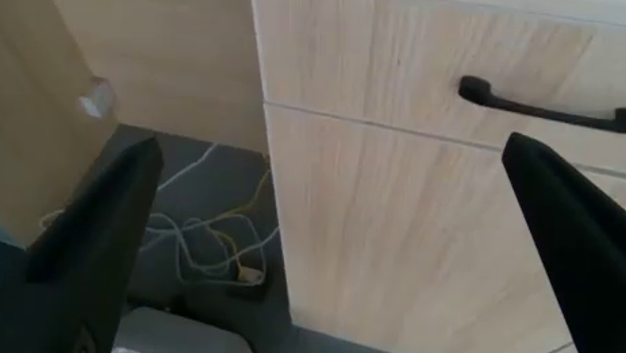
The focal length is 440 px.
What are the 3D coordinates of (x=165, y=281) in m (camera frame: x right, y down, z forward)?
(-0.390, 0.280, 1.176)

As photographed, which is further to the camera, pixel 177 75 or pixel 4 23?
pixel 177 75

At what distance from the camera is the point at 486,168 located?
432mm

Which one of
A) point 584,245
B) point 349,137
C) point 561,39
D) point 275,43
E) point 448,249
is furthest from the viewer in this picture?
point 448,249

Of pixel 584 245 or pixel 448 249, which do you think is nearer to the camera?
pixel 584 245

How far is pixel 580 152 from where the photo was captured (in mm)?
377

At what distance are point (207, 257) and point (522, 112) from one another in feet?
3.30

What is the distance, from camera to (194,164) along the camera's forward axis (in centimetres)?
132.9

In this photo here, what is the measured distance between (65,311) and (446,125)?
0.36 meters

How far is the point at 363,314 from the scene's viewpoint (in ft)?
2.88

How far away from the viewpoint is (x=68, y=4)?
1.06 meters

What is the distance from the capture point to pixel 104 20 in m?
1.08

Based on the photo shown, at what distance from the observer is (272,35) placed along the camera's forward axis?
1.142 feet

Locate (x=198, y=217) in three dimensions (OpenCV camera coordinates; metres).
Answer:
(-0.323, 0.115, 1.250)

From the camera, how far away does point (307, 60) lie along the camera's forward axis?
36.2cm

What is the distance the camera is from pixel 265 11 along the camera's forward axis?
0.33 metres

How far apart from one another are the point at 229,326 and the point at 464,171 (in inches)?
33.25

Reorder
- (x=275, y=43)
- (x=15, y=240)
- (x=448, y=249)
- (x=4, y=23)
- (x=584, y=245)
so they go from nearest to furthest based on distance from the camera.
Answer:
1. (x=584, y=245)
2. (x=275, y=43)
3. (x=448, y=249)
4. (x=4, y=23)
5. (x=15, y=240)

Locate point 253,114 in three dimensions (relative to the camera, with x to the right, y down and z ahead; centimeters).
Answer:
(-16.3, -17.0, 121.8)

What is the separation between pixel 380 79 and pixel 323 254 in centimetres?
39.0

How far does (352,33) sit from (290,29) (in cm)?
4.8

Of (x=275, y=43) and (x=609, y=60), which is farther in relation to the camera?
(x=275, y=43)
